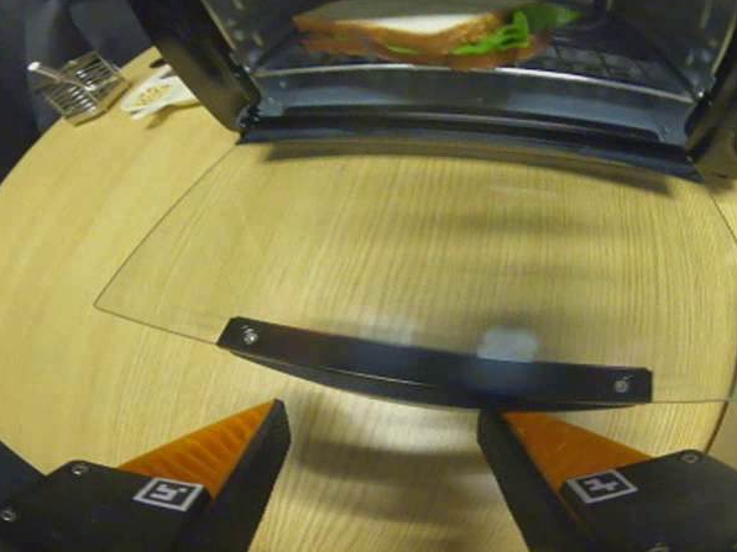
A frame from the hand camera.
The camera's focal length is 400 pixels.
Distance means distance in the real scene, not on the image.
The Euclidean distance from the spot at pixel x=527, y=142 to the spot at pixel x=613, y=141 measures 5.2cm.
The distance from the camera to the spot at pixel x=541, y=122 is 20.0cm.
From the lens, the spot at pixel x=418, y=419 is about 16.8cm away.
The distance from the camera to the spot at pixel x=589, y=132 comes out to 19.1cm.
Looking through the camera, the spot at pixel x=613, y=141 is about 18.6cm away.
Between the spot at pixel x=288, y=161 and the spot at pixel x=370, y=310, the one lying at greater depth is the spot at pixel x=288, y=161.
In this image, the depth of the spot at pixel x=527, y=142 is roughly 20.4cm.
